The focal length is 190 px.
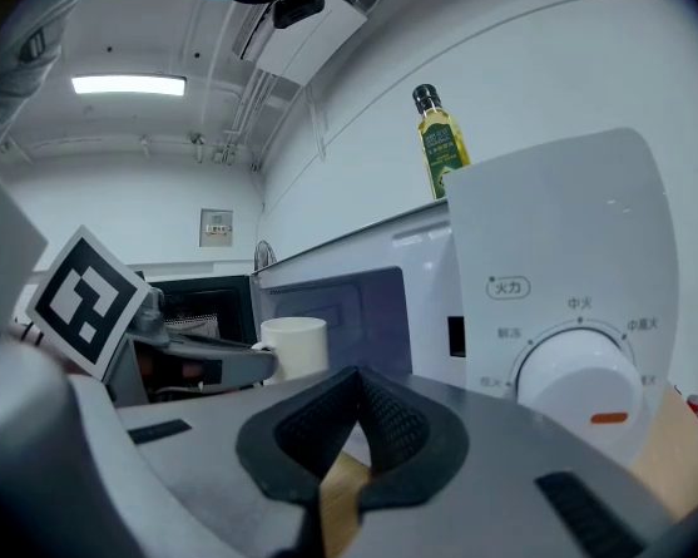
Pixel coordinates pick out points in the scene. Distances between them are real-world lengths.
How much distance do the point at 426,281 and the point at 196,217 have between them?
10.056 ft

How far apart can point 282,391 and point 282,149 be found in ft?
8.848

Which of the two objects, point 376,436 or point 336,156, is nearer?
point 376,436

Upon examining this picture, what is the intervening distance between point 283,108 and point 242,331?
8.851ft

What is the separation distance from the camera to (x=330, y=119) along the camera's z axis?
4.325 feet

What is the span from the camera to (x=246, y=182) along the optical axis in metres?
2.540

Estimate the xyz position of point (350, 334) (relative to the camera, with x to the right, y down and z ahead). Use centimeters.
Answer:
(0.2, 13.9, 46.9)

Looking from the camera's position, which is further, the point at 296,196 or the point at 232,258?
the point at 232,258

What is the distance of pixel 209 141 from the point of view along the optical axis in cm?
186.2

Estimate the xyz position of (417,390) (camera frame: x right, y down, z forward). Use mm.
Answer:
(32, 54, 80)

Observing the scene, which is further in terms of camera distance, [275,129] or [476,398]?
[275,129]

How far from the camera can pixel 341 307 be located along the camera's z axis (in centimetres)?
46.7

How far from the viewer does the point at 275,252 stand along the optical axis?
7.518 ft

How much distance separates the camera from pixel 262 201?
2639mm

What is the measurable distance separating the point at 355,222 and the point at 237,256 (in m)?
2.095

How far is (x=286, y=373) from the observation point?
0.183 metres

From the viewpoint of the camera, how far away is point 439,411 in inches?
2.39
